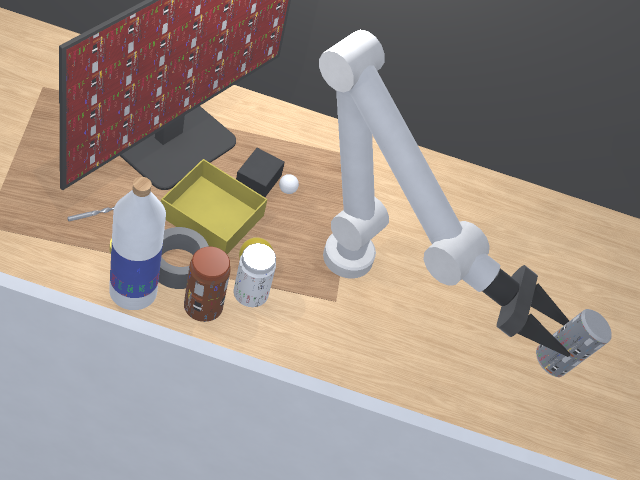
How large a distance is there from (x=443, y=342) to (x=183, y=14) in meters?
0.778

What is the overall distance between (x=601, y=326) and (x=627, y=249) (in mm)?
540

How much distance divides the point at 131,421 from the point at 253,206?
0.671m

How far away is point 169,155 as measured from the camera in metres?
2.278

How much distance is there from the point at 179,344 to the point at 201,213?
75.8 cm

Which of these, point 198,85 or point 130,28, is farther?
point 198,85

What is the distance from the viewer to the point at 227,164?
2.304 m

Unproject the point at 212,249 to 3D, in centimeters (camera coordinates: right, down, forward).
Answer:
(-19.1, 1.7, 198.8)

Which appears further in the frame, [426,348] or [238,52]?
[238,52]

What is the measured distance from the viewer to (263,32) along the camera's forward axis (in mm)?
2283

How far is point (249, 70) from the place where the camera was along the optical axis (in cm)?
234.4

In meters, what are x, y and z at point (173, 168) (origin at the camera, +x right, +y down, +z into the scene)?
(-0.295, -0.144, 2.259)

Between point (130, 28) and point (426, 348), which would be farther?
point (426, 348)

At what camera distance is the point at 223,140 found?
91.66 inches

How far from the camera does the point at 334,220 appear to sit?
210.0 cm

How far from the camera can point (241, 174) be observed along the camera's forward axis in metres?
2.237

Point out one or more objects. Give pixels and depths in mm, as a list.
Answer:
- jar (255, 275): 2020 mm
- monitor (159, 84): 2106 mm

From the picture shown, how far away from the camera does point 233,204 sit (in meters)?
2.240
